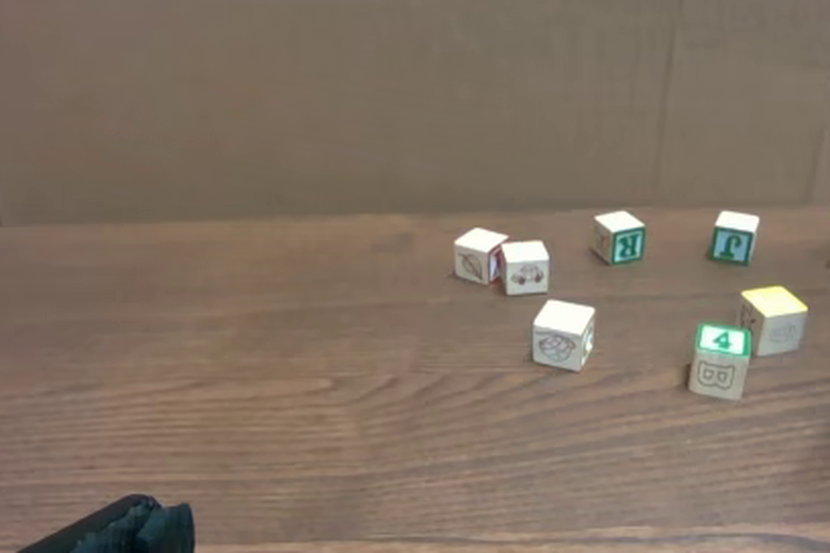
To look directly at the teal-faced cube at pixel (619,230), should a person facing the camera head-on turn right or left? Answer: left
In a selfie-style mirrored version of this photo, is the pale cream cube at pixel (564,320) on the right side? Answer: no
